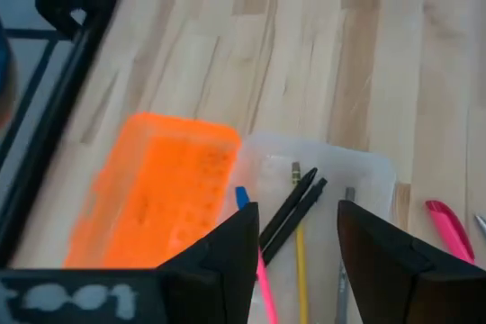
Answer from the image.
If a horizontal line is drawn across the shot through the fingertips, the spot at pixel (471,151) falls above it.
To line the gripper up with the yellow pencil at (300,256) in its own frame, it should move 0.011 m to the right and 0.104 m down.
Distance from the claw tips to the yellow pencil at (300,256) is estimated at 0.154 m.
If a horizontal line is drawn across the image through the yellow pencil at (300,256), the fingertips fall above it.
